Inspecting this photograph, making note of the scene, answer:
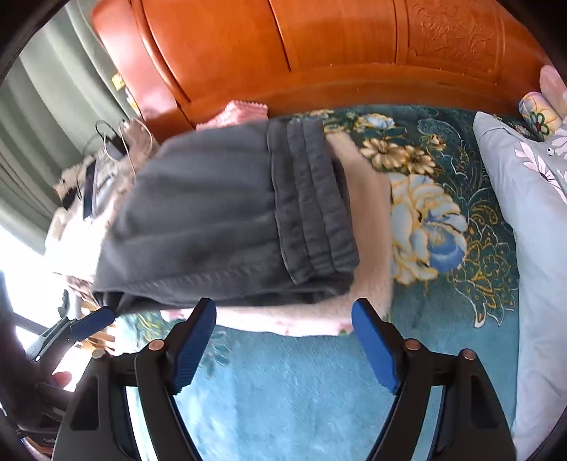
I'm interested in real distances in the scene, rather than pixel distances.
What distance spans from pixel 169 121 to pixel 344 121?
1.466 feet

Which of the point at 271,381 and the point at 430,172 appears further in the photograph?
the point at 430,172

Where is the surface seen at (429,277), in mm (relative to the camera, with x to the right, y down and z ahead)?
(203, 48, 249)

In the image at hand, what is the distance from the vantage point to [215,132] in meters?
0.173

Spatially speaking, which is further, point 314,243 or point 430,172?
point 430,172

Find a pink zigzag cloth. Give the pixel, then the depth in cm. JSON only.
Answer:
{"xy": [234, 114], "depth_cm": 42.9}

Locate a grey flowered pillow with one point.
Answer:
[539,213]

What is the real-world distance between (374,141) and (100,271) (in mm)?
467

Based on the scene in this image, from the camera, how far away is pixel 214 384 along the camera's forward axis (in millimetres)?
265

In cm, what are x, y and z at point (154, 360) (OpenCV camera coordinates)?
(-4.5, 4.1, 5.8)

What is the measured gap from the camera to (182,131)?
493 millimetres

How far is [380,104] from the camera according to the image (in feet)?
1.378

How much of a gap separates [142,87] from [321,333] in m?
0.644

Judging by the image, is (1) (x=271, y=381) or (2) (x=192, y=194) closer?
(2) (x=192, y=194)

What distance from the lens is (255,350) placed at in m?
0.271

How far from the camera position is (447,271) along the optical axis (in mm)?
243

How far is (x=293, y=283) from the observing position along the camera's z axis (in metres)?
0.138

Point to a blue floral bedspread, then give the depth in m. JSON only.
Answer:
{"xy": [425, 227], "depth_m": 0.277}

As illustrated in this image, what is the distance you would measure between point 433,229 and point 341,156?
0.186 meters

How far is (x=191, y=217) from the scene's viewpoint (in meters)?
0.144
